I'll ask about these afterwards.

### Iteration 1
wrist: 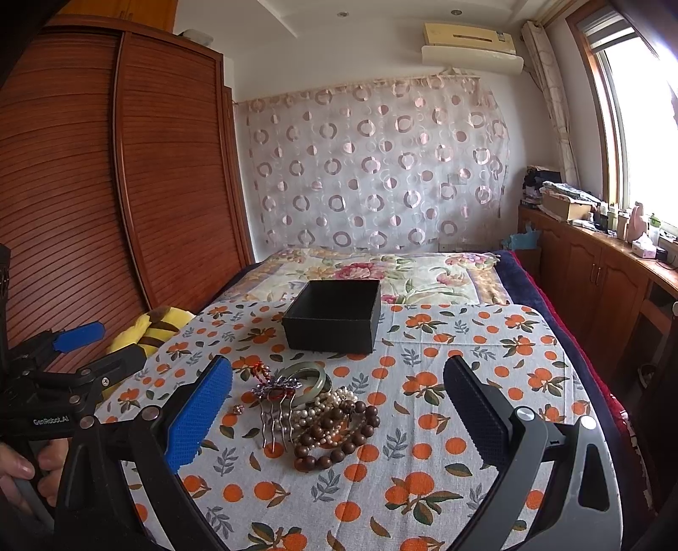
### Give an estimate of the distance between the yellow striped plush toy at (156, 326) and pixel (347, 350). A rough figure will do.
57cm


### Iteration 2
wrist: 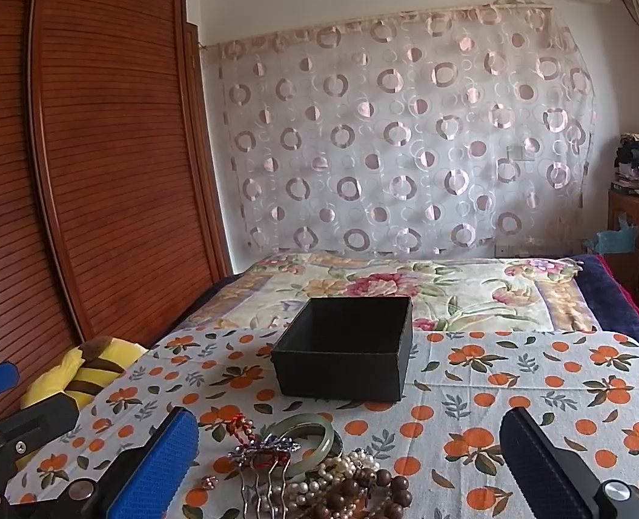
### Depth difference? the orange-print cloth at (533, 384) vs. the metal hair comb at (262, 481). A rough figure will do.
5cm

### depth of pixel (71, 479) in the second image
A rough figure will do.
27cm

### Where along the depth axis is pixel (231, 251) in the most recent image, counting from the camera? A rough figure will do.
260cm

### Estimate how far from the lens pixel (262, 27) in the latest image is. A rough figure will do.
210cm

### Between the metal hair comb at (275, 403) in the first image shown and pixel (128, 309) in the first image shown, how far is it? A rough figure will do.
85cm

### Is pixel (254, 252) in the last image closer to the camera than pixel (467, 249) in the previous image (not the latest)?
no

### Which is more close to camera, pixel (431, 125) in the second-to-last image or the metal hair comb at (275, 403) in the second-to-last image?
the metal hair comb at (275, 403) in the second-to-last image

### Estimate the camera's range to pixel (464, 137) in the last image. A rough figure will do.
195cm

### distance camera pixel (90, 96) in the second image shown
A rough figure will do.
89cm

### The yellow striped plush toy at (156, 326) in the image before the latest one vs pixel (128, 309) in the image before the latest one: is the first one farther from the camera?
no

